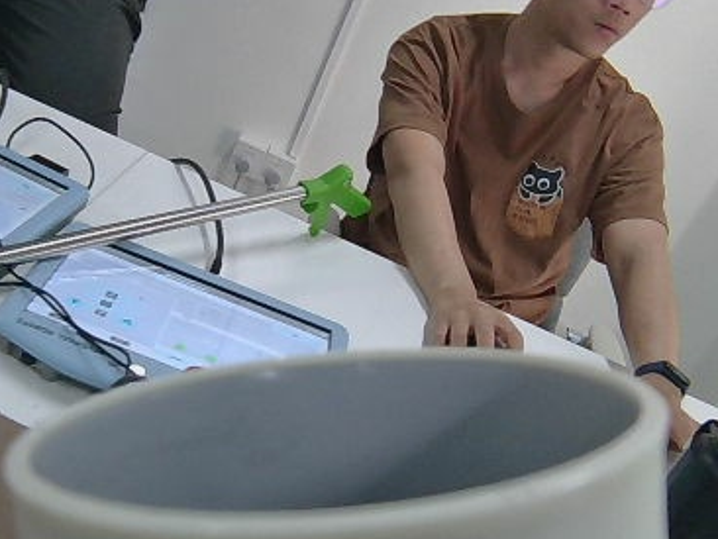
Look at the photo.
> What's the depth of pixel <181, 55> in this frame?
The depth of pixel <181, 55> is 237.5 centimeters.
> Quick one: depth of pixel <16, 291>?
The range from the camera to pixel <16, 291> is 73.6 centimeters.
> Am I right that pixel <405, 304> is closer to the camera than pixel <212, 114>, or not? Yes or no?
yes
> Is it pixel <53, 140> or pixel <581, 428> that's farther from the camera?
Out of pixel <53, 140> and pixel <581, 428>, the one further from the camera is pixel <53, 140>.
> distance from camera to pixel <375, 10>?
From where the picture was taken, pixel <375, 10> is about 228.8 centimeters away.
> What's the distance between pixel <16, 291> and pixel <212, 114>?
A straight line from pixel <16, 291> to pixel <212, 114> would be 175.9 centimeters long.
